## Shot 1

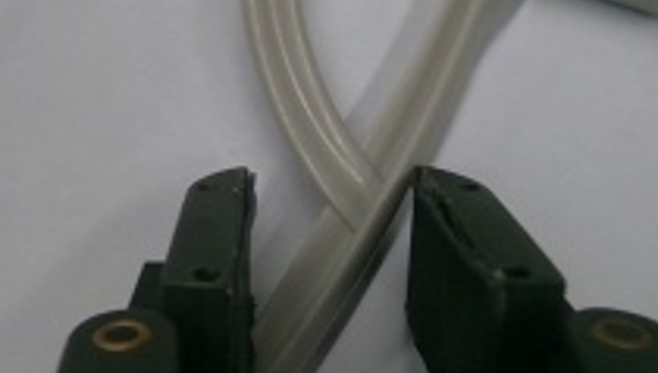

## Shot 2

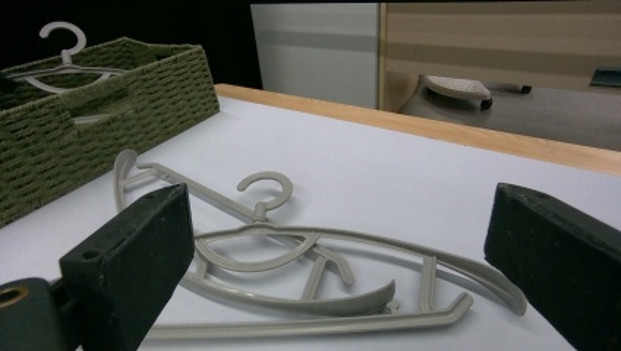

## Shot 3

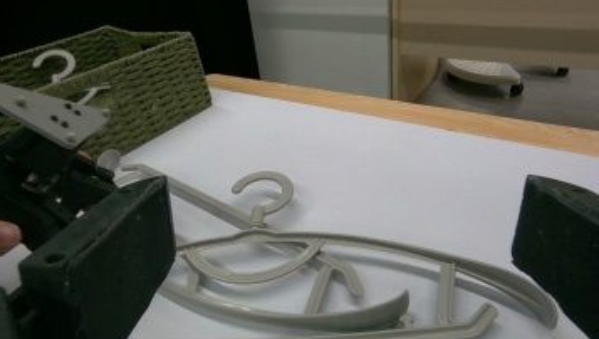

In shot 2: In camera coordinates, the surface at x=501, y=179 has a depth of 36.0 cm.
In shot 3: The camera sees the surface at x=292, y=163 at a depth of 43.5 cm.
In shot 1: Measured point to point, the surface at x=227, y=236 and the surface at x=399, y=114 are 3.3 cm apart.
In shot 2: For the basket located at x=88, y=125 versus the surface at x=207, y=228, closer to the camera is the surface at x=207, y=228.
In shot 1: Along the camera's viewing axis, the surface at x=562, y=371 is 7.2 cm out.
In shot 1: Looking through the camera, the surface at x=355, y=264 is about 9.5 cm away.
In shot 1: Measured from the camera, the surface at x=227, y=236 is 8.1 cm away.
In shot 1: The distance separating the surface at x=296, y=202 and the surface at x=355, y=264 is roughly 1.3 cm.
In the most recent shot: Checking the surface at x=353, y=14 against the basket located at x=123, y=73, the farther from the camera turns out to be the surface at x=353, y=14.
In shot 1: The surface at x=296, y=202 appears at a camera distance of 9.8 cm.
